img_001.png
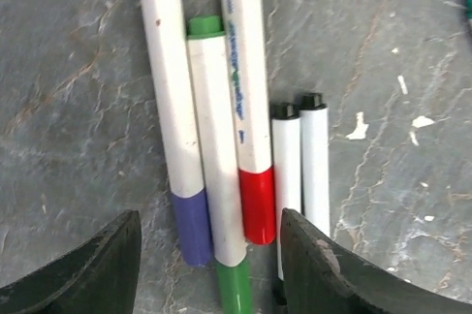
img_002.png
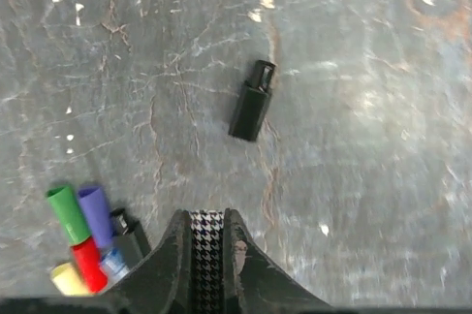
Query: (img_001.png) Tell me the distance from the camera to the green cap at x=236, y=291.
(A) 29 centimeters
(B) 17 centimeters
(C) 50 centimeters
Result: B
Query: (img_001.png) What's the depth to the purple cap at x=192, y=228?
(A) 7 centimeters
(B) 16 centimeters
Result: B
